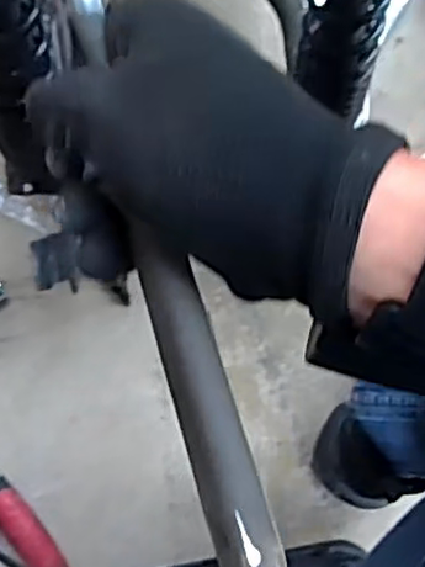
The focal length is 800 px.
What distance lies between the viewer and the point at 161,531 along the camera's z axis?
683mm

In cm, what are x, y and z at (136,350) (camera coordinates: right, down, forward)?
(-6.4, 5.7, 68.5)

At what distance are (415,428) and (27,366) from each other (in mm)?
332

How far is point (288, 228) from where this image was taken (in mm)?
202

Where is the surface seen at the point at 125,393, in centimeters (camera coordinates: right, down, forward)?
(-7.3, 9.3, 68.7)

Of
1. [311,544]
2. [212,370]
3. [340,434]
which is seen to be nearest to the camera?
[212,370]

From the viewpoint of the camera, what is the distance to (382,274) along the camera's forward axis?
0.687 feet

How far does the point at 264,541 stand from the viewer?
0.210 meters

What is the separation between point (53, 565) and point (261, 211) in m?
0.532

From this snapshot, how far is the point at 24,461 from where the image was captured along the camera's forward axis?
2.234 ft

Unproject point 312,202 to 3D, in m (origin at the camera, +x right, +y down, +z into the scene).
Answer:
(0.025, -0.020, 0.199)

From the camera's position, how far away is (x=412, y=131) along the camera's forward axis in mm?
723

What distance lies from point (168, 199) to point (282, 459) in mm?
517

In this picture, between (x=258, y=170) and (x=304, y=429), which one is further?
(x=304, y=429)

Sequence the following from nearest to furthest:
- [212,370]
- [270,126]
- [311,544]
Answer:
[270,126]
[212,370]
[311,544]

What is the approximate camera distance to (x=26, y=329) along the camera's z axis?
685mm

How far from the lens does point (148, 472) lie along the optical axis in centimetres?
68.4

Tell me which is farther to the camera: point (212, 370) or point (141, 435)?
point (141, 435)

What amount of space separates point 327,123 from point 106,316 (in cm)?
50.8

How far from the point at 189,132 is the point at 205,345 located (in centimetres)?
6.3

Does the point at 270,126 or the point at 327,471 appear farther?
the point at 327,471

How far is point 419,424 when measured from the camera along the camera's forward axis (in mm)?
518

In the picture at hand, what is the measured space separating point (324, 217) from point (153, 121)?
0.052 meters
